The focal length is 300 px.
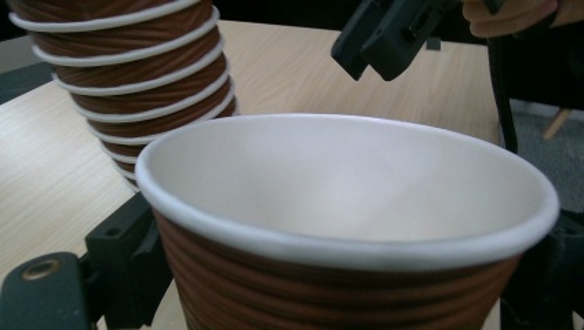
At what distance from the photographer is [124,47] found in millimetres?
125

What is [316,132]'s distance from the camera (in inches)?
4.14

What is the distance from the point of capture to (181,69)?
0.463 ft

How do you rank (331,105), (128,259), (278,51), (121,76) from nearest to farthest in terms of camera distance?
(128,259) → (121,76) → (331,105) → (278,51)

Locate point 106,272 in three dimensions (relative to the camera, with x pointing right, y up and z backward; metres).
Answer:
(-0.040, -0.024, -0.065)

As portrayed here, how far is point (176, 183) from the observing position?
0.078m

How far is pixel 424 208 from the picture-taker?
0.296 feet

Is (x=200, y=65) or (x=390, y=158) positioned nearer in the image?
(x=390, y=158)

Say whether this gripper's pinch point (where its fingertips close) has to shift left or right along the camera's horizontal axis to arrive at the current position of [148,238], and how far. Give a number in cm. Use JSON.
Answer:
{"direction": "left", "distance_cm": 4.3}

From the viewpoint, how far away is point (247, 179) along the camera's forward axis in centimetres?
9.7

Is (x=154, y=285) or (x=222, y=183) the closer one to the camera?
(x=154, y=285)

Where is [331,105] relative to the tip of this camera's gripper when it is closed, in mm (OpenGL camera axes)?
(37, 79, -242)

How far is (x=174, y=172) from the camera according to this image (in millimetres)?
79

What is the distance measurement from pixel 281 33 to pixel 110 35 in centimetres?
45.7

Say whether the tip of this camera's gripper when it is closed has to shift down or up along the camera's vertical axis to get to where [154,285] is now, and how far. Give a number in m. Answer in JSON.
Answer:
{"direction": "down", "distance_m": 0.021}

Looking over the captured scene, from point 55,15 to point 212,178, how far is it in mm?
95

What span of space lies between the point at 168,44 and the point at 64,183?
240 millimetres

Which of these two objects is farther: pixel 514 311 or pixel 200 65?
pixel 200 65

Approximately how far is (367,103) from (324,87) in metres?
0.065

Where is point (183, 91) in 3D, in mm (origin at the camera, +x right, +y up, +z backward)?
(-54, 37, -148)

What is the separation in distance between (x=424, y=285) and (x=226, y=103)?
0.156m

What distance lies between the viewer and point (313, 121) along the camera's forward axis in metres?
0.105

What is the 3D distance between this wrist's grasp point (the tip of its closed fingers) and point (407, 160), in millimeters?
34

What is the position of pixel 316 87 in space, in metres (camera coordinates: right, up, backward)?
(0.031, 0.101, -0.388)

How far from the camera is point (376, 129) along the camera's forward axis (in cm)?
10.1

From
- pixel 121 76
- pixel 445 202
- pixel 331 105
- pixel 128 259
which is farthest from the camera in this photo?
pixel 331 105

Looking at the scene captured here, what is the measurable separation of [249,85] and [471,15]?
27.4 centimetres
